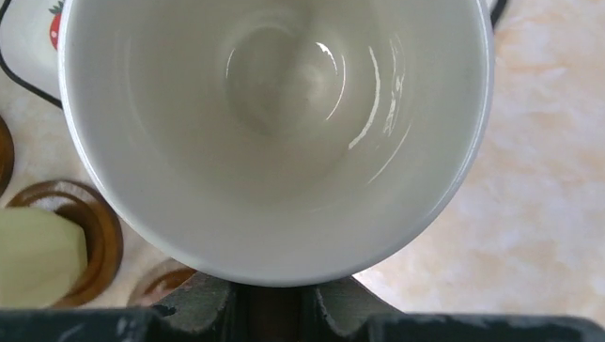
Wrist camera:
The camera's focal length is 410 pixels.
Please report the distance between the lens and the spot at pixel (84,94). Approximately 0.076 meters
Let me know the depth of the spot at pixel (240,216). Approximately 0.094 meters
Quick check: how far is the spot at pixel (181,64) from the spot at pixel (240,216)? Approximately 0.042 meters
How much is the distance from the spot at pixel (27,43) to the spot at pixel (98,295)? Approximately 0.221 meters
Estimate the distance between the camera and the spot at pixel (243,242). Approximately 0.090 meters
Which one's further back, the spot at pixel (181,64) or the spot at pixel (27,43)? The spot at pixel (27,43)
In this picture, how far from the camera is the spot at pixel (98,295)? Approximately 0.326 meters
